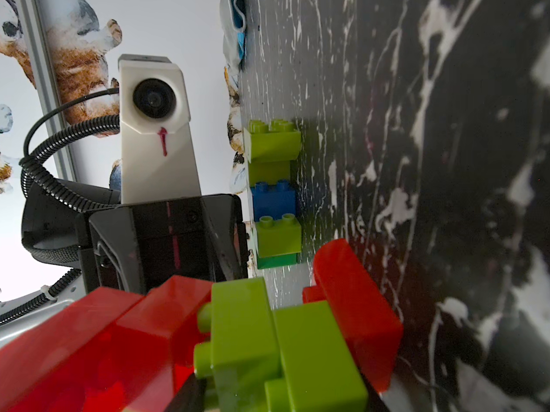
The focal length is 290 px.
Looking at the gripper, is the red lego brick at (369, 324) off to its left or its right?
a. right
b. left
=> a. right
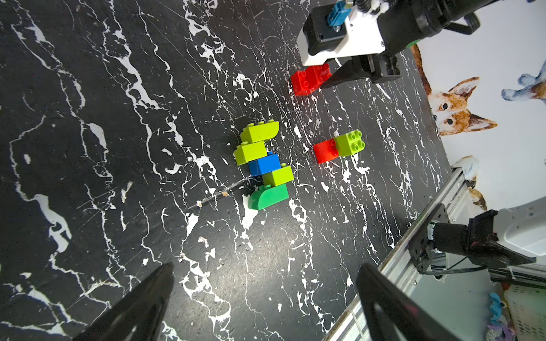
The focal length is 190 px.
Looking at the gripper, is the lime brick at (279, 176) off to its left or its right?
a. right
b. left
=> a. right
